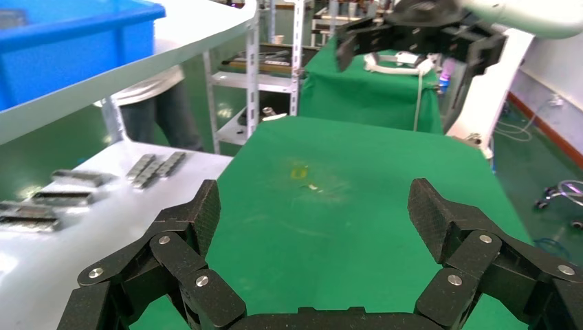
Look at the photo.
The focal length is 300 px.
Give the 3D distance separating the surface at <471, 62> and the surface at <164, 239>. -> About 26.5 cm
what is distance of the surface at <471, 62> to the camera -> About 24.6 cm
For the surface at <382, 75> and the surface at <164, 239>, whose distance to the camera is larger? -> The surface at <382, 75>
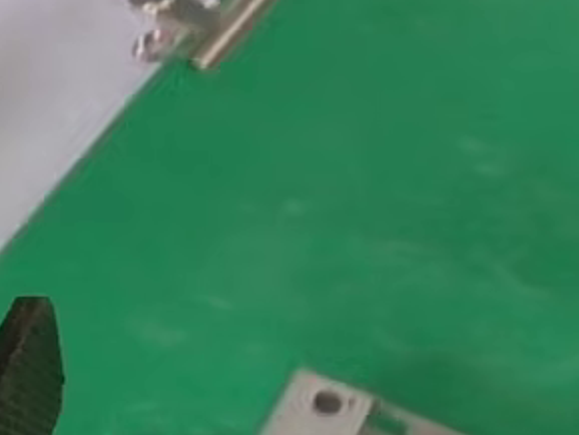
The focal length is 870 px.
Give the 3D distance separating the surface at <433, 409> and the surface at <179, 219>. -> About 12.2 cm
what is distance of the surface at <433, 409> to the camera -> About 28.4 cm
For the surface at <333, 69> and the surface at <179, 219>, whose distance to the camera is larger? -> The surface at <333, 69>
